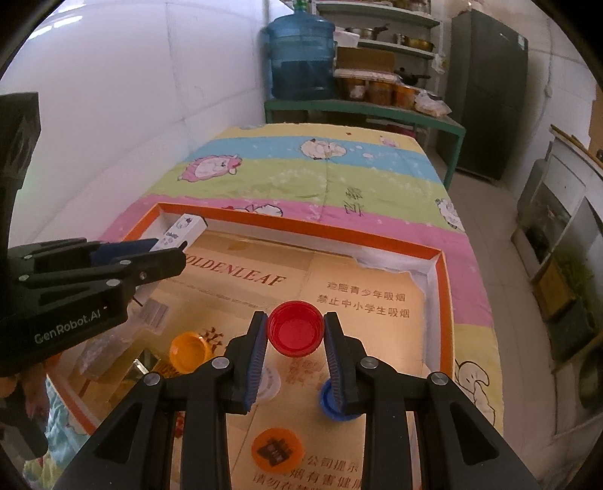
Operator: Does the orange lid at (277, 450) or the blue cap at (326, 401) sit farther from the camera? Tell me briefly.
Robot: I'd go with the blue cap.
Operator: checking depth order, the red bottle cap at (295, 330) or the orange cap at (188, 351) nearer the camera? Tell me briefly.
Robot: the red bottle cap
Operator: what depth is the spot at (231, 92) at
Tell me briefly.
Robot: 20.9 inches from the camera.
